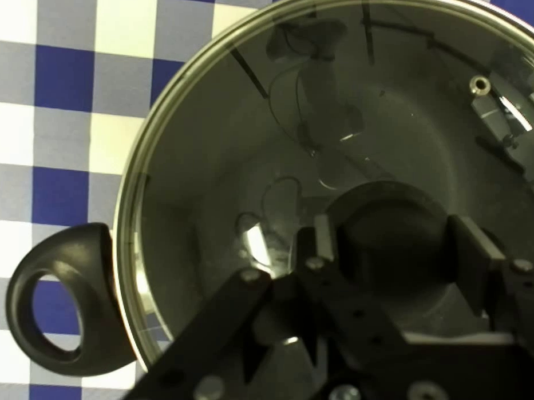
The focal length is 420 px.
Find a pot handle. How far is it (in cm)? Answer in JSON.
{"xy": [71, 256], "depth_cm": 22.0}
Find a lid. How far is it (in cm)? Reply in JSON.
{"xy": [364, 87], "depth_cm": 20.5}
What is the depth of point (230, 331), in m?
0.095
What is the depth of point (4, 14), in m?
0.293
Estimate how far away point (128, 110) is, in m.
0.309
